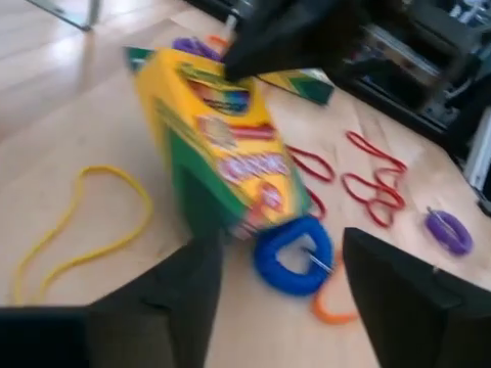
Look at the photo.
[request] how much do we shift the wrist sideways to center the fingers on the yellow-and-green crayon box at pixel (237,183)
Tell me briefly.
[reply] Roughly 1.8 cm left for the yellow-and-green crayon box at pixel (237,183).
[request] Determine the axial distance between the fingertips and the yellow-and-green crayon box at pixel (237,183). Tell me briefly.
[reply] The yellow-and-green crayon box at pixel (237,183): 4.4 cm.
